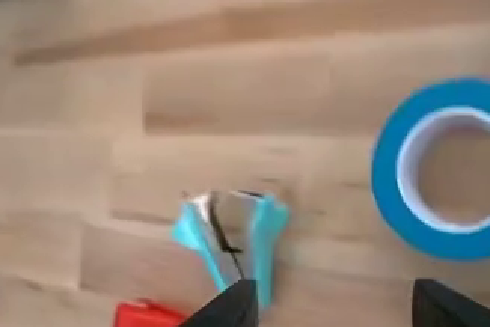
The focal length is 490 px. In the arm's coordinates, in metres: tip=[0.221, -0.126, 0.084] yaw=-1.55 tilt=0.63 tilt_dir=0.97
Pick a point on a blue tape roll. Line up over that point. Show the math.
Blue tape roll: pixel (475, 100)
Where the gripper would land: (444, 259)
Offset right in the picture ≈ 0.016 m
Offset up in the picture ≈ 0.057 m
Picture right, in the arm's axes = (cos(yaw), sin(yaw)) = (cos(-1.55), sin(-1.55)) = (0.021, -1.000)
Picture up, in the arm's axes = (-sin(yaw), cos(yaw)) = (1.000, 0.021)
Move = offset right × picture right + offset up × picture up = 0.016 × (0.021, -1.000) + 0.057 × (1.000, 0.021) = (0.057, -0.015) m
Target = tip + move = (0.221, -0.126) + (0.057, -0.015) = (0.278, -0.141) m
Length of the move = √(0.057² + (-0.015)²) = 0.059 m
Lined up already (within 0.02 m)? 0.059 ≥ 0.02, so no
